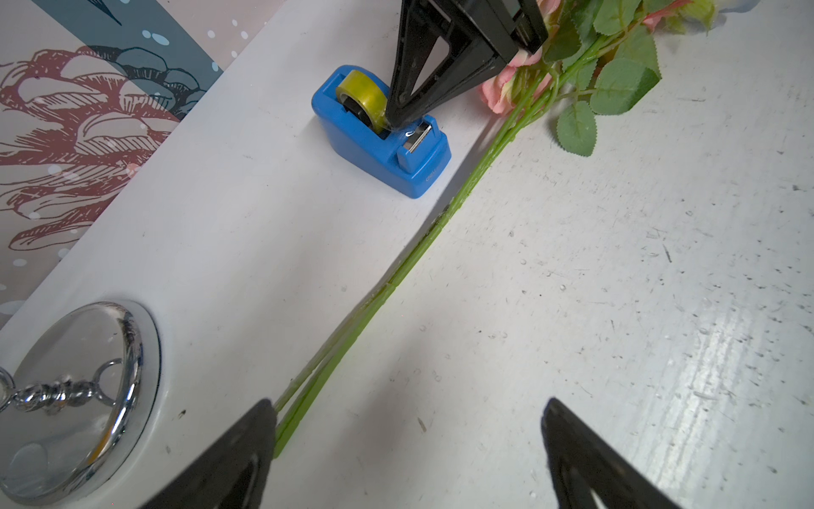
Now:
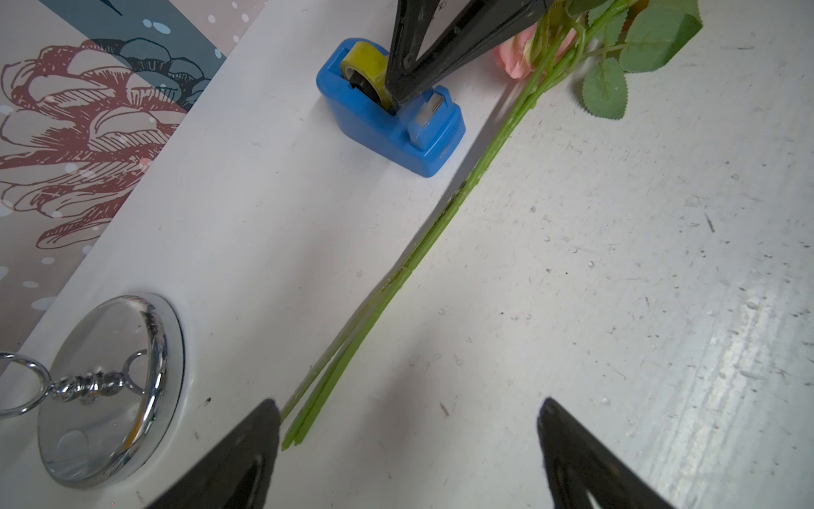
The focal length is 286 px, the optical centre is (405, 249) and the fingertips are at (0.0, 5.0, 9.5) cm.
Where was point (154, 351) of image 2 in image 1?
[129, 360]
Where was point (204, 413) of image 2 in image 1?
[178, 426]
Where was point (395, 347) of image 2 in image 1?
[376, 361]
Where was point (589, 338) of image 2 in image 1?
[560, 357]
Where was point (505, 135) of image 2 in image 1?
[486, 164]
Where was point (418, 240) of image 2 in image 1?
[403, 258]
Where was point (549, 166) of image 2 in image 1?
[527, 194]
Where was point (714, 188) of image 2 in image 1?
[671, 222]
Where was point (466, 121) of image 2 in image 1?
[451, 148]
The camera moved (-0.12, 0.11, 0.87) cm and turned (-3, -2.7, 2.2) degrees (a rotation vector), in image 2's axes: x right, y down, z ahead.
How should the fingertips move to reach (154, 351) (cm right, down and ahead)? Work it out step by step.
Match in image 1: (129, 360)
Lens distortion: small
Without the rotation = (129, 360) rotated by (3, 2.7, -2.2) degrees = (163, 348)
Shift in x = 163 - 154 = 9 px, too small to triangulate
Depth by eye ≈ 24.1 cm
Right of the camera ≈ -21.2 cm
Down from the camera ≈ 8.1 cm
From the fingertips = (right, down, depth) - fingertips = (-21.2, 8.1, 24.1) - (0.0, 5.0, 9.5) = (-21.2, 3.1, 14.6) cm
Between the fingers? no
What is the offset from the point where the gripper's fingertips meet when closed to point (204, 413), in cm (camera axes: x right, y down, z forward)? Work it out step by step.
Match in image 1: (178, 426)
Lens distortion: small
Without the rotation = (178, 426) rotated by (3, 2.7, -2.2) degrees = (212, 408)
Shift in x = 212 - 204 = 8 px, too small to triangulate
Depth by eye ≈ 22.9 cm
Right of the camera ≈ -16.1 cm
Down from the camera ≈ 12.4 cm
From the fingertips = (right, down, depth) - fingertips = (-16.1, 12.4, 22.9) - (0.0, 5.0, 9.5) = (-16.1, 7.4, 13.4) cm
Between the fingers? no
